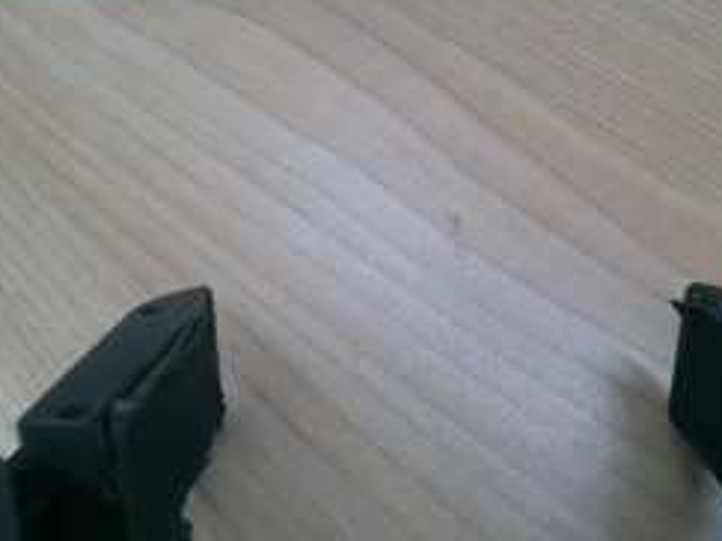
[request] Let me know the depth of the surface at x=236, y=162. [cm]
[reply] 13.2
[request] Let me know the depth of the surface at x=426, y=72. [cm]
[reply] 14.2
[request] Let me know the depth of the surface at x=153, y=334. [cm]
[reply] 7.6
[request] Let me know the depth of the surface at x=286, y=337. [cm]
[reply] 11.1
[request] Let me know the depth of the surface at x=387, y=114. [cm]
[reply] 13.6
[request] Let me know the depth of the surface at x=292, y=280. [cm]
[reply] 11.7
